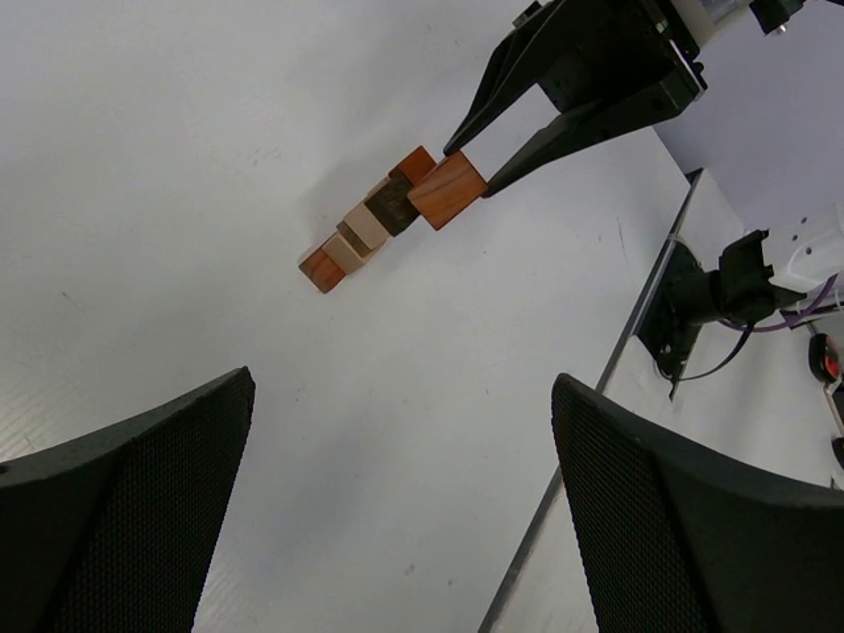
- Should you shift left or right to be lined up with the reddish-brown wooden cube at (x=447, y=189)?
= right
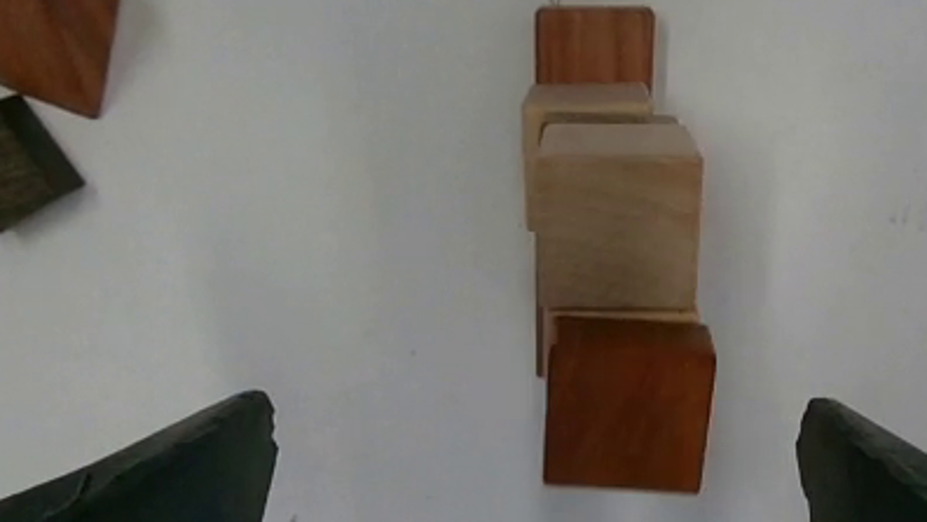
- Should you shift left or right to be lined up with the tan block at (x=619, y=216)?
= right
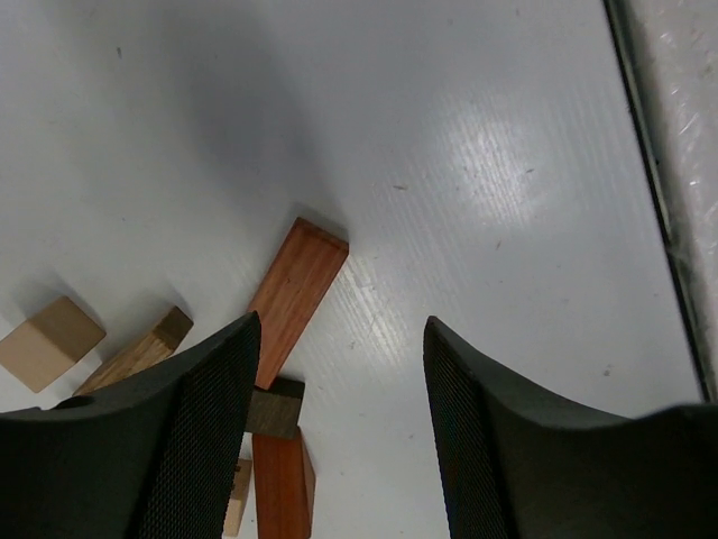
- Should you shift left or right to be lined up with the reddish bar at (x=297, y=286)?
= left
